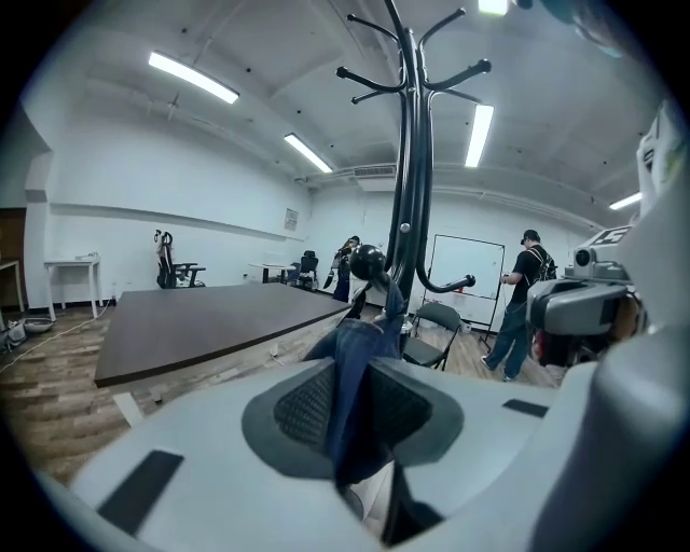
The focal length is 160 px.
1. Which is farther away in this picture, the coat stand at pixel (406, 193) or the spot at pixel (474, 272)? Reply in plain English.
Depth comparison of the coat stand at pixel (406, 193) and the spot at pixel (474, 272): the farther is the spot at pixel (474, 272).
2. If I'm looking through this camera, how far away is the spot at pixel (264, 198)? A rough figure will do. Reply in plain English.
The estimated depth of the spot at pixel (264, 198) from the camera is 3.3 metres.
3. What's the distance to the spot at pixel (454, 294) from the camera position? A rough figure will do. Reply in plain English.
From the look of it, the spot at pixel (454, 294) is 2.7 metres from the camera.
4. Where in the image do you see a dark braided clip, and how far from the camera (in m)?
I don't see any dark braided clip in this image.
